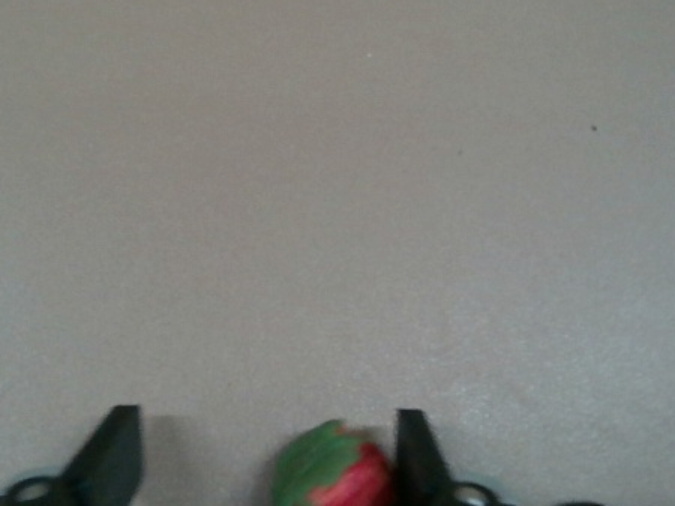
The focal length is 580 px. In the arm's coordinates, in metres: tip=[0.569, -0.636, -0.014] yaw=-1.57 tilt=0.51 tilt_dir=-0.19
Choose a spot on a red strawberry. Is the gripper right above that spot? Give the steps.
Red strawberry: pixel (335, 500)
Where the gripper would land: (268, 453)
Offset right in the picture ~ 0.015 m
Offset up in the picture ~ -0.012 m
Picture right, in the arm's axes = (cos(yaw), sin(yaw)) = (cos(-1.57), sin(-1.57)) = (0.001, -1.000)
Picture up, in the arm's axes = (-sin(yaw), cos(yaw)) = (1.000, 0.001)
Move = offset right * picture right + offset up * picture up = 0.015 * (0.001, -1.000) + (-0.012) * (1.000, 0.001) = (-0.012, -0.015) m
Goal = tip + move = (0.569, -0.636) + (-0.012, -0.015) = (0.557, -0.651) m
Distance to move = sqrt((-0.012)**2 + (-0.015)**2) = 0.019 m
Lined up (within 0.02 m)? 0.019 < 0.02, so yes
